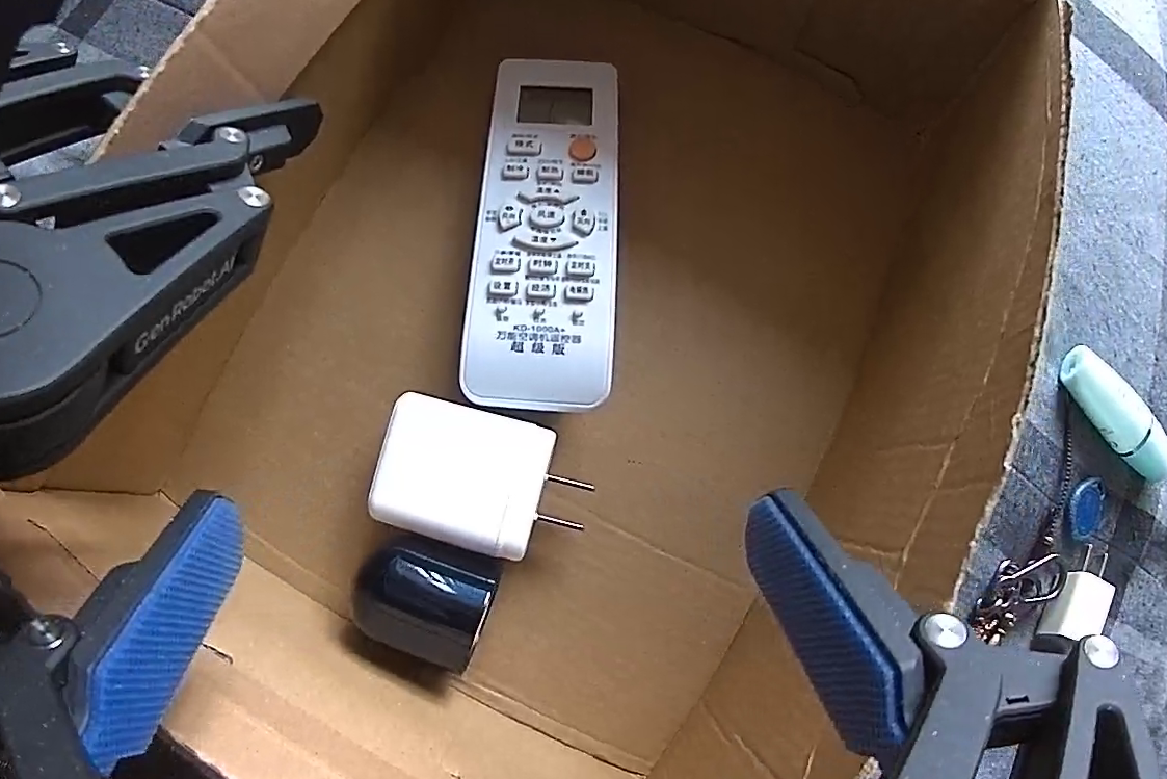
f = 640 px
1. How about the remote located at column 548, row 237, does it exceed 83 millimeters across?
no
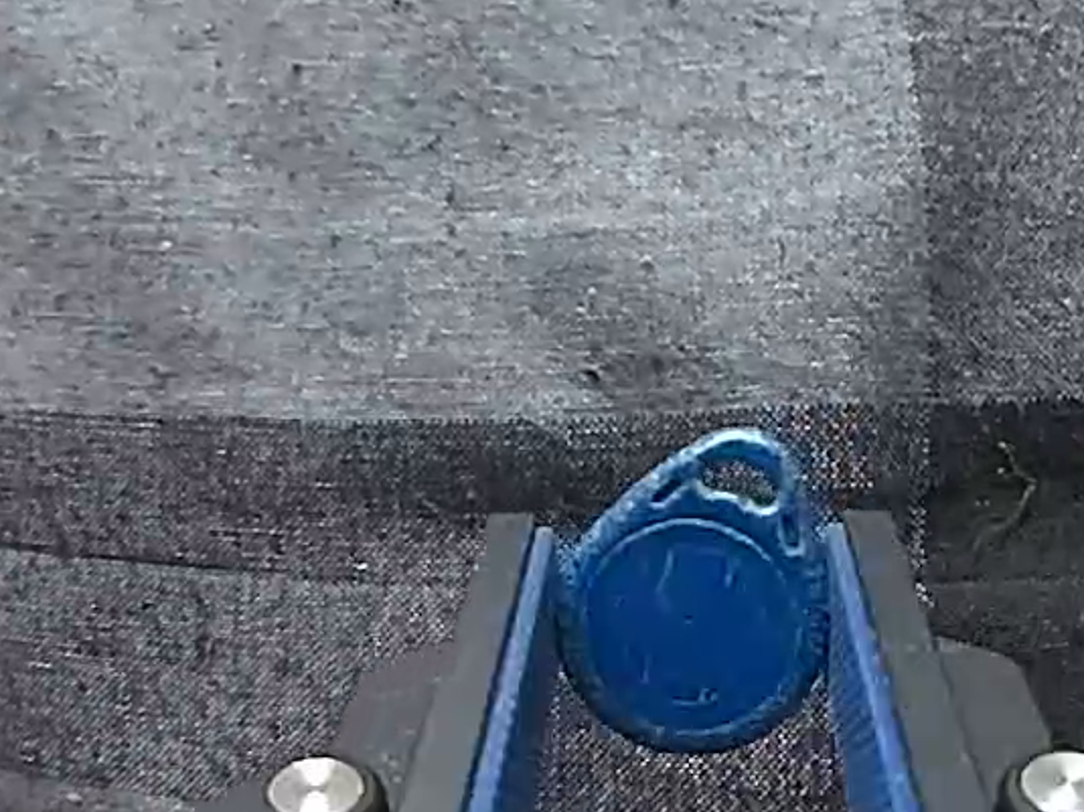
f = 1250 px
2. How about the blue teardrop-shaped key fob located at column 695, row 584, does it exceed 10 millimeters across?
yes
